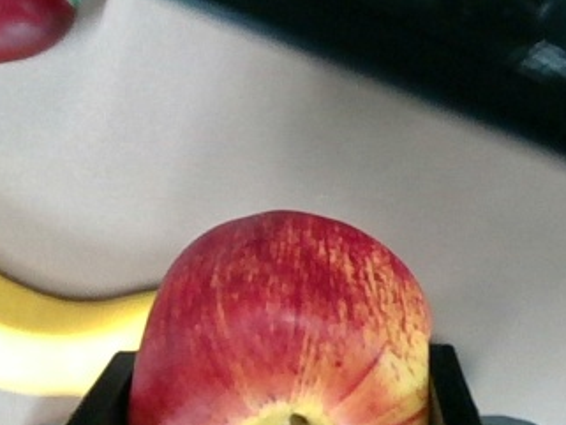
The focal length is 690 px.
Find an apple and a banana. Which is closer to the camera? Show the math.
Apple: pixel (277, 422), depth ≈ 13.4 cm
Banana: pixel (14, 337), depth ≈ 31.4 cm
Compare the depths: 13.4 < 31.4
Closer: apple
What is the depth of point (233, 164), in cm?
32.5
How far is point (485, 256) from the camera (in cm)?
36.1
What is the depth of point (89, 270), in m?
0.340
